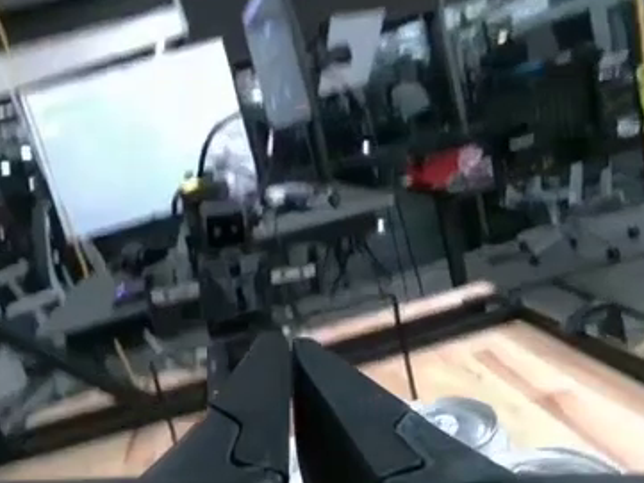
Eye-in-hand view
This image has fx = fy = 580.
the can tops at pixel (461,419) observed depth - 29.3 centimetres
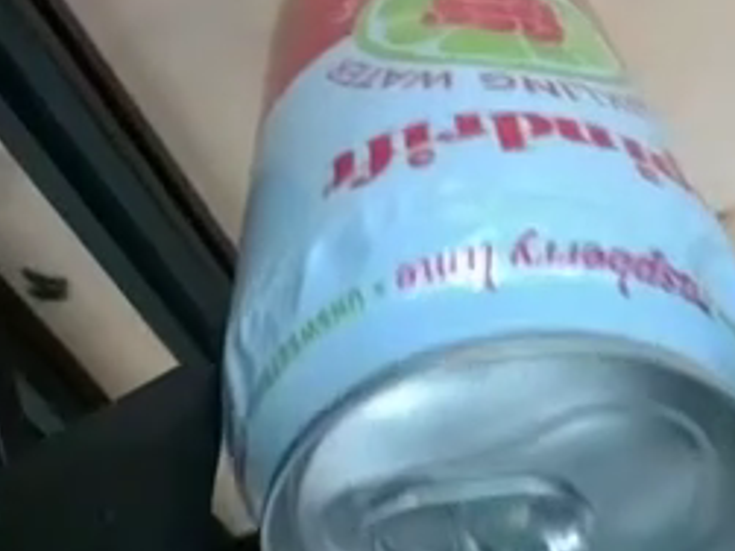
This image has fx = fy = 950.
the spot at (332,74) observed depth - 12.7 centimetres
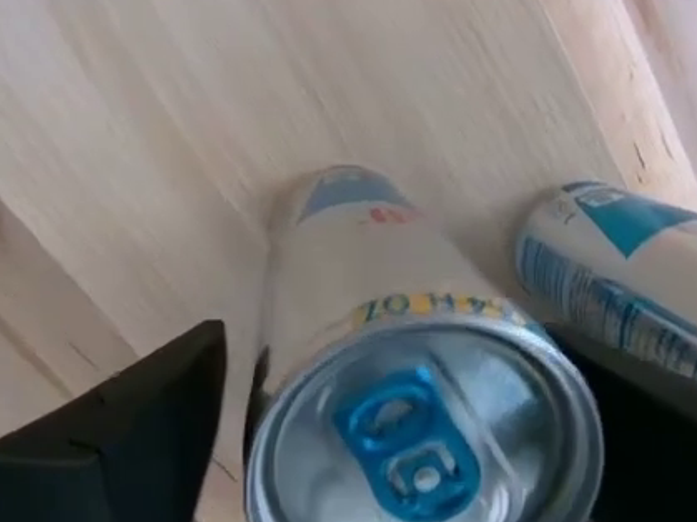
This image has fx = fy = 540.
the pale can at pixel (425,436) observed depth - 7.6 centimetres
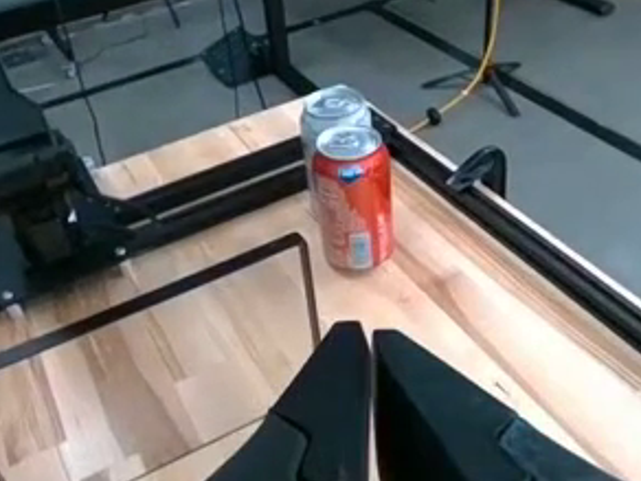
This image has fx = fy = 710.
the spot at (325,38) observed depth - 317.8 centimetres
